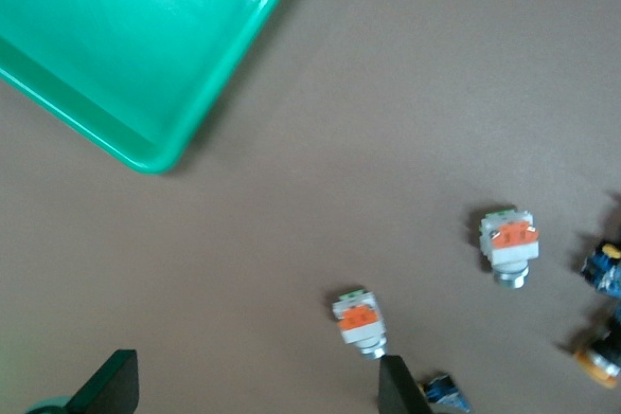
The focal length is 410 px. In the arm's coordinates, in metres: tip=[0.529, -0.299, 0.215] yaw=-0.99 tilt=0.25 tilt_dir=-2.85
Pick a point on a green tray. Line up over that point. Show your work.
Green tray: pixel (127, 49)
Going straight down, the gripper lands at: (291, 212)
Gap right in the picture ≈ -0.129 m
Gap up in the picture ≈ 0.139 m
Picture right, in the arm's axes = (cos(yaw), sin(yaw)) = (cos(-0.99), sin(-0.99)) = (0.549, -0.836)
Picture up, in the arm's axes = (-sin(yaw), cos(yaw)) = (0.836, 0.549)
Move = gap right * picture right + gap up * picture up = -0.129 * (0.549, -0.836) + 0.139 * (0.836, 0.549) = (0.045, 0.184) m
Goal = tip + move = (0.529, -0.299) + (0.045, 0.184) = (0.574, -0.115) m
Length of the move = sqrt(0.045^2 + 0.184^2) = 0.189 m
Lined up before moving (within 0.02 m)? 0.189 >= 0.02, so no
